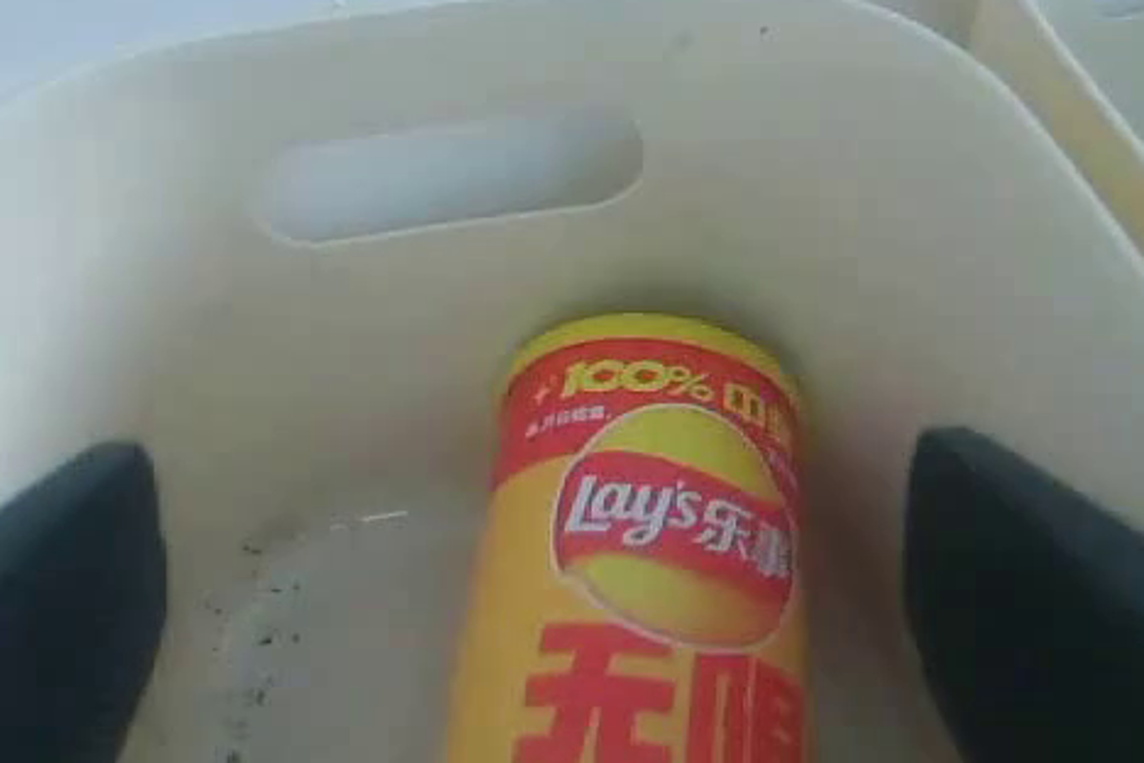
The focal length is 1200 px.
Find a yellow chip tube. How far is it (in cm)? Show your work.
Pixel: (653, 666)
Edge pixels: (473, 597), (803, 597)
Span in the image = 803 - 473 = 330 px
True span: about 5.7 cm
Distance = focal length * true span / span in the image = 1200 * 5.7 / 330 = 20.7 cm
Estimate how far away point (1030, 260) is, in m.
0.18
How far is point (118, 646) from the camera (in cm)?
10.8
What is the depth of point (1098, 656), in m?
0.09
